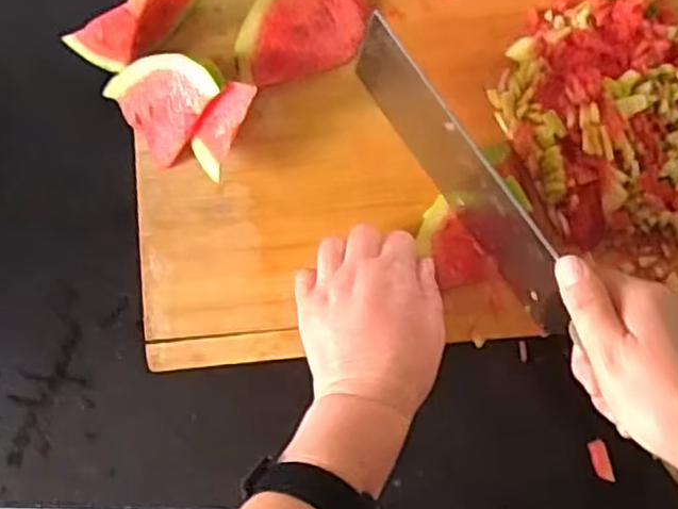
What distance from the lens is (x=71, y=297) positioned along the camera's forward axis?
1.723 feet

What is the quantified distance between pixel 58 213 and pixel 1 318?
0.279ft

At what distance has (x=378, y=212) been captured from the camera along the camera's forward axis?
51.2 centimetres

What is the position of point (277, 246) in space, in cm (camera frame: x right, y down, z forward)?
(-4.3, -0.6, 51.6)

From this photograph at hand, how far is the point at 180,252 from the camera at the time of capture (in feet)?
1.684

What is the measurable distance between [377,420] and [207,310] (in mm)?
151

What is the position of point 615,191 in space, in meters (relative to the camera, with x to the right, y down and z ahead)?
(0.176, -0.040, 0.493)

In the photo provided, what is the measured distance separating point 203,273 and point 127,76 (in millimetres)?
147

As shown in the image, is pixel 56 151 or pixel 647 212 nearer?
pixel 647 212

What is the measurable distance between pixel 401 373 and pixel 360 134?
172 millimetres

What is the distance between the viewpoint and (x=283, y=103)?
0.521m

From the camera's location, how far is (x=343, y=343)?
1.456 feet

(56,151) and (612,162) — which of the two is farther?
(56,151)

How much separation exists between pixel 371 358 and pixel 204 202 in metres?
0.169

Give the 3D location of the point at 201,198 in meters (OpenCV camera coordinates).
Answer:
(-0.095, -0.039, 0.515)

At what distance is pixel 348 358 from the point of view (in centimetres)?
44.0

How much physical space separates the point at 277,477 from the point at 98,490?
0.593 ft

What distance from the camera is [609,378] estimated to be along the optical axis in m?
0.367

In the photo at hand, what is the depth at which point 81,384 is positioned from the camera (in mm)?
519

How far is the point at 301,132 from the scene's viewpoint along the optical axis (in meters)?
0.519
